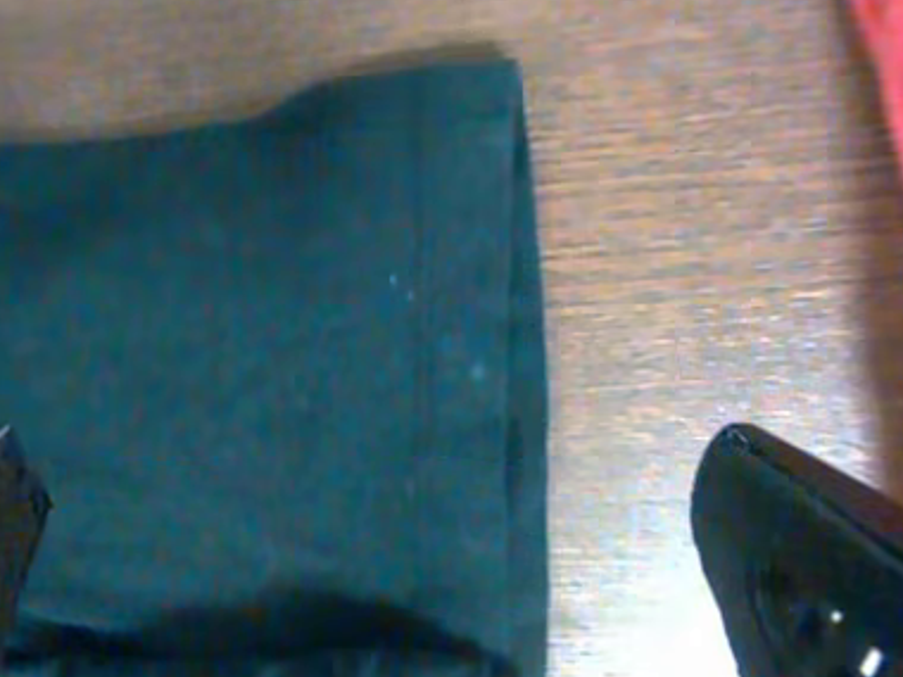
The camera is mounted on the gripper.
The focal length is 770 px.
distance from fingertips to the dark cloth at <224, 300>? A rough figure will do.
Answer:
0.13 meters.
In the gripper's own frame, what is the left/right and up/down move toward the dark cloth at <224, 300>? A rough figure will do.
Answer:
0.04 meters to the left, 0.03 meters down.
